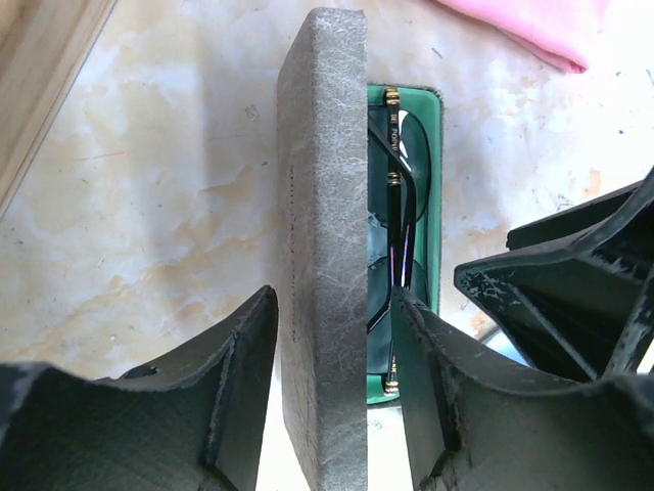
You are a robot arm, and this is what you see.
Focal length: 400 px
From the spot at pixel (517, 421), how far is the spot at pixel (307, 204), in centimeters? around 9.1 cm
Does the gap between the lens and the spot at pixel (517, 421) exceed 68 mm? no
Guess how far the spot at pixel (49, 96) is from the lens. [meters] around 0.161 m
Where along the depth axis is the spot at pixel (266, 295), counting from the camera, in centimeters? around 13.5 cm
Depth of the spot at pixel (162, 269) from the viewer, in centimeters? around 18.7 cm
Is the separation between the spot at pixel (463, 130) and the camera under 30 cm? yes
